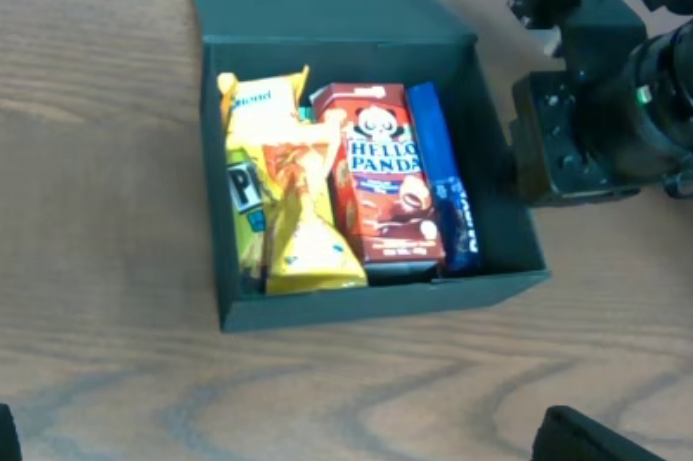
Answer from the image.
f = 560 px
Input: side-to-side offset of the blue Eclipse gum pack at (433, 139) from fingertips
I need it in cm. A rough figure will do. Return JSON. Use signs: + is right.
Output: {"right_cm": 12}
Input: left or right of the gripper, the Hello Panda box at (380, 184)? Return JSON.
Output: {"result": "right"}
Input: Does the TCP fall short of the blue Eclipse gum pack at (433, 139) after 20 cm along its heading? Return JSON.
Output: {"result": true}
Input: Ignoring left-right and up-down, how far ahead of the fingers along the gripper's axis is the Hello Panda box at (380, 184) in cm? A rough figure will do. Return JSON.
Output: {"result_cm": 29}
